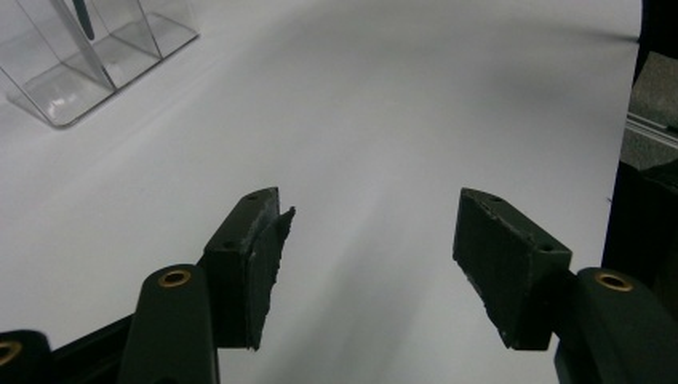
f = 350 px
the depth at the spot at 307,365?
approximately 153 mm
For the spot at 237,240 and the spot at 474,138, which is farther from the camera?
the spot at 474,138
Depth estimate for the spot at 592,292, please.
approximately 62 mm
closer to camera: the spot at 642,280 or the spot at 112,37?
the spot at 112,37
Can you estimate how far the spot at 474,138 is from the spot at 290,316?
approximately 166 mm
